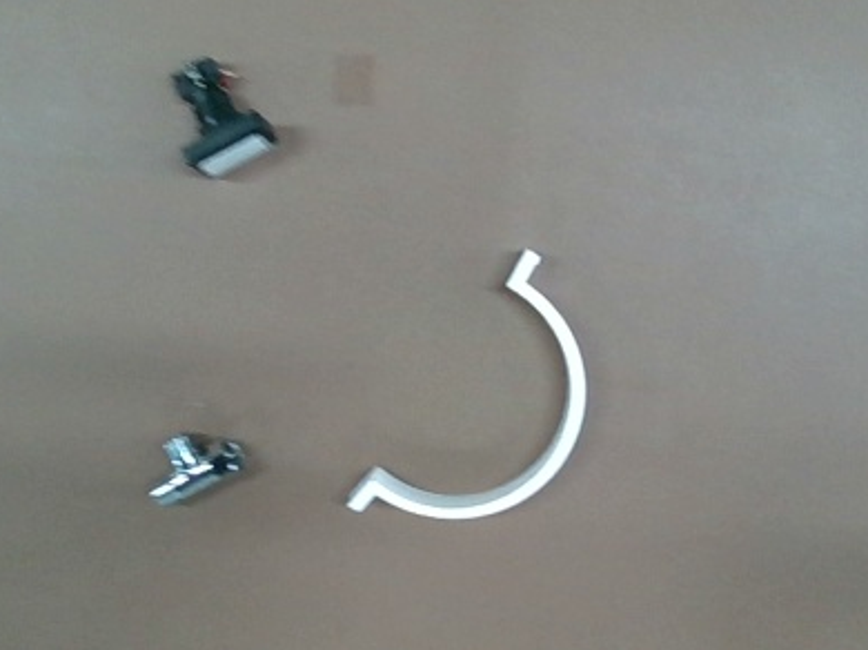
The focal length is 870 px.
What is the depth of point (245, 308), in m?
0.545
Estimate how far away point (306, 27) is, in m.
0.519
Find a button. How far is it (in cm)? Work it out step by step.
Pixel: (196, 470)
Edge pixels: (196, 435), (196, 493)
Apparent size = 493 - 435 = 58 px
True size ≈ 3.7 cm
Depth = focal length * true size / apparent size = 870 * 3.7 / 58 = 55.5 cm
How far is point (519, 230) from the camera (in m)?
0.536
